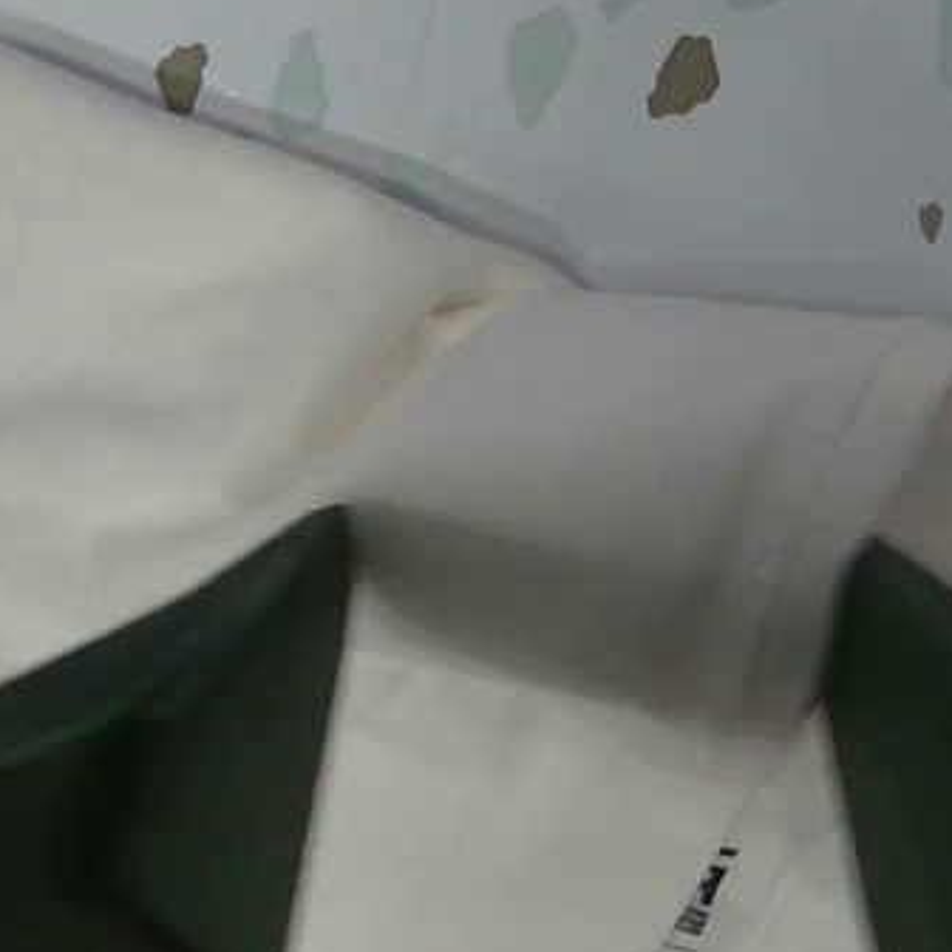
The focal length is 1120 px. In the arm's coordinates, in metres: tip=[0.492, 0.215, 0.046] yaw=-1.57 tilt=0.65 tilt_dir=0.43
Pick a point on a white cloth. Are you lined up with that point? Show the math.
White cloth: pixel (15, 344)
Going straight down, the gripper lands at: (573, 531)
Offset right in the image ~ -0.119 m
Offset up in the image ~ 0.009 m
Image right, in the arm's axes = (cos(yaw), sin(yaw)) = (cos(-1.57), sin(-1.57)) = (0.001, -1.000)
Image up, in the arm's axes = (-sin(yaw), cos(yaw)) = (1.000, 0.001)
Move = offset right * image right + offset up * image up = -0.119 * (0.001, -1.000) + 0.009 * (1.000, 0.001) = (0.009, 0.119) m
Goal = tip + move = (0.492, 0.215) + (0.009, 0.119) = (0.501, 0.334) m
Distance to move = sqrt(0.009**2 + 0.119**2) = 0.119 m
Lined up (within 0.02 m)? 0.119 >= 0.02, so no
